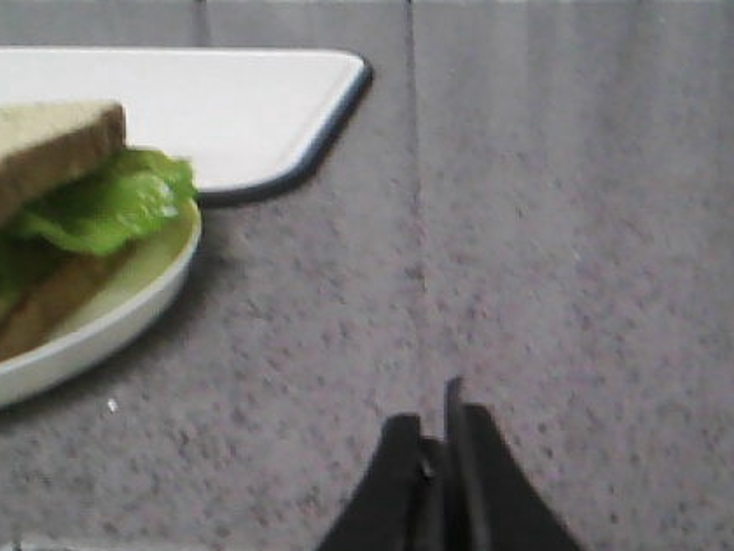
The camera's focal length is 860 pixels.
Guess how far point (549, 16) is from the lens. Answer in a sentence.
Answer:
Seen from the camera, point (549, 16) lies at a depth of 70.3 centimetres.
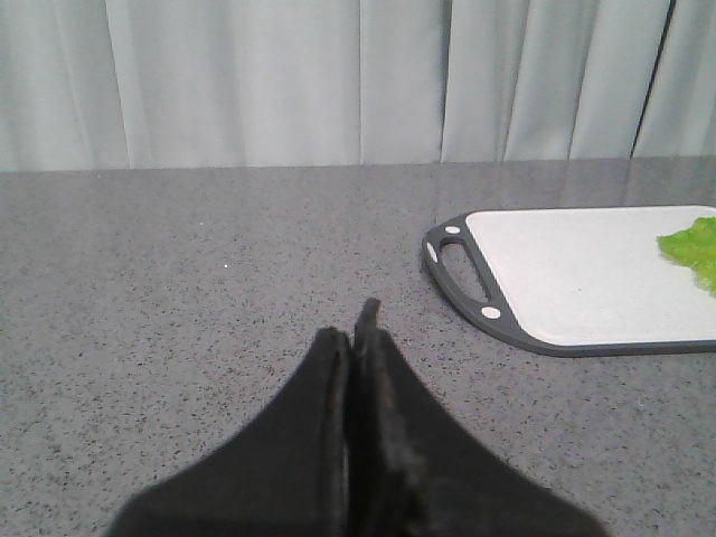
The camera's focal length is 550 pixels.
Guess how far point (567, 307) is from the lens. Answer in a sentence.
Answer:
Seen from the camera, point (567, 307) lies at a depth of 45.6 centimetres.
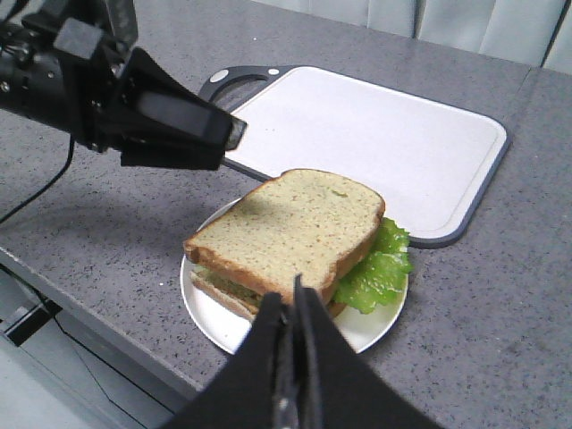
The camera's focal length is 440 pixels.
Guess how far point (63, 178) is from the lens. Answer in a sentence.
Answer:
Seen from the camera, point (63, 178) lies at a depth of 47.7 centimetres.
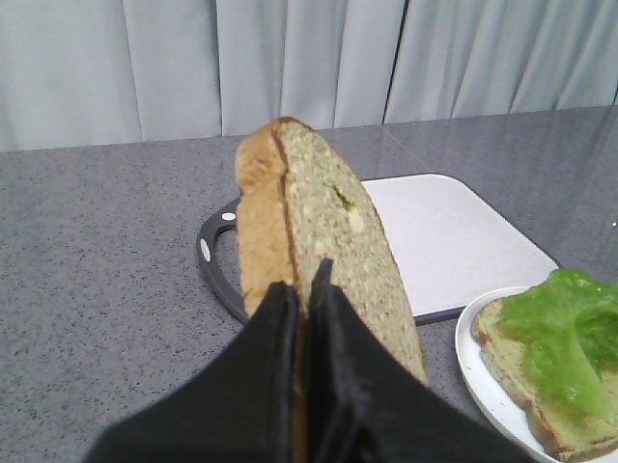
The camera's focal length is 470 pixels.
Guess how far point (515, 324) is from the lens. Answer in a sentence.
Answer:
Seen from the camera, point (515, 324) lies at a depth of 39.3 centimetres.
